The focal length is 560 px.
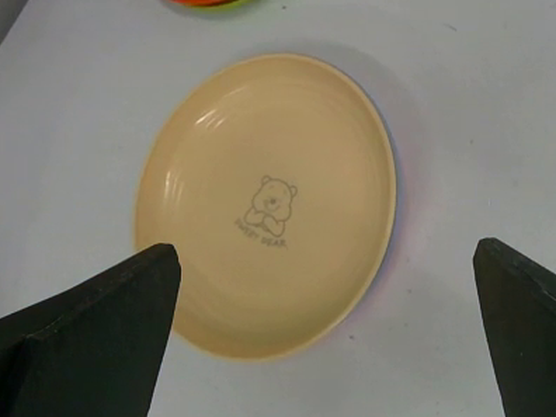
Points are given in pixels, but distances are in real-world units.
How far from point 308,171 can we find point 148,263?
0.24 m

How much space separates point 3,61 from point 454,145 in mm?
453

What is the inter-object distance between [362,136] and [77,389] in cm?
26.8

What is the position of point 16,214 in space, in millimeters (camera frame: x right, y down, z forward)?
(-231, 4, 523)

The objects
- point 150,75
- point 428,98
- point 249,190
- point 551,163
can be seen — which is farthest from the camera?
point 150,75

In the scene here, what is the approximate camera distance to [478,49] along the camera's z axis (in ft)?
1.13

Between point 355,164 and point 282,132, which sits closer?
point 355,164

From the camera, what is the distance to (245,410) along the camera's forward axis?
385 mm

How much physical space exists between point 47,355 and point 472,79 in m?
0.32

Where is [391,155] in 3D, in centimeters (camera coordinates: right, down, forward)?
(6.6, -3.1, 31.5)

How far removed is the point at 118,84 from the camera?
0.49 metres

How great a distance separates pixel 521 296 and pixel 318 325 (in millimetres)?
230

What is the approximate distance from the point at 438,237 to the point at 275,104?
0.14 metres

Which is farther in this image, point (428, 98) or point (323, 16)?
point (323, 16)

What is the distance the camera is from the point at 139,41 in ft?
1.59

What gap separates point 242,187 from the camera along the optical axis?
39.4 cm

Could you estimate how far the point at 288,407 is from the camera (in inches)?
14.58

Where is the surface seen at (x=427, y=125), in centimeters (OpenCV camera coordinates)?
(9.8, -5.4, 35.2)

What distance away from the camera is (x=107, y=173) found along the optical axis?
0.48m

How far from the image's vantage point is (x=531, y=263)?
116 millimetres

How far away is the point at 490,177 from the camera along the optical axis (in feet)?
1.08

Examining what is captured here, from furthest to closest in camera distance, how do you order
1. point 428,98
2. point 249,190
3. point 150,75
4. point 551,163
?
point 150,75, point 249,190, point 428,98, point 551,163

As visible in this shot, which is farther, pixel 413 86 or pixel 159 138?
pixel 159 138
